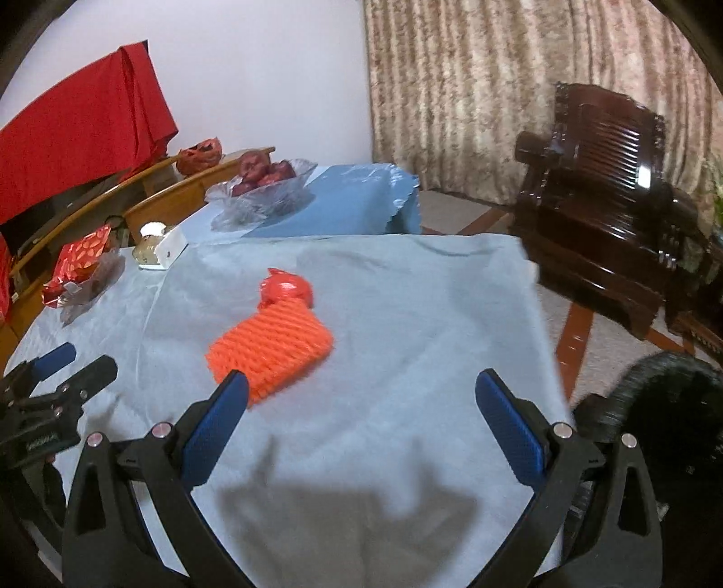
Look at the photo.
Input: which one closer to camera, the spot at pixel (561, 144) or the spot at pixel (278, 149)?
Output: spot at pixel (561, 144)
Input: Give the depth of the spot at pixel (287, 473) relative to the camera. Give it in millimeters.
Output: 166
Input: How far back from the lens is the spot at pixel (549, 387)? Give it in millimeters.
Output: 166
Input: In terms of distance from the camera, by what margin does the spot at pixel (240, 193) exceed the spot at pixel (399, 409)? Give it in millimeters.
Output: 338
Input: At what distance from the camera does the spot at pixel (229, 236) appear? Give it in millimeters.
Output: 512
